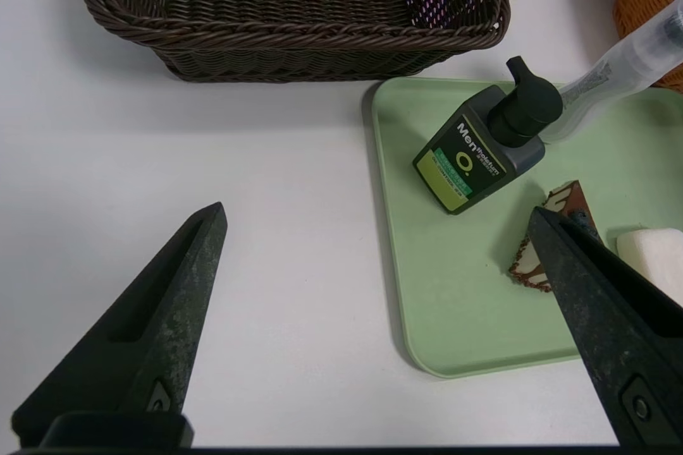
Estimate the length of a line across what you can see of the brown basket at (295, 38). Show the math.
Physical size ~ 25.6 cm
Edges: (131, 41), (499, 41)
Size in pixels = 499 - 131 = 368 px
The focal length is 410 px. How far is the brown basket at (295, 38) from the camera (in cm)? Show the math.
Depth = focal length * physical size / size in pixels = 410 * 25.6 / 368 = 28.5 cm
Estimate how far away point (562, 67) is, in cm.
45.0
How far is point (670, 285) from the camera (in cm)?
36.0
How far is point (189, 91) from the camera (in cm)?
34.6
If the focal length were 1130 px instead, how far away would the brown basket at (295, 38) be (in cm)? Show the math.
Depth = focal length * physical size / size in pixels = 1130 * 25.6 / 368 = 78.6 cm
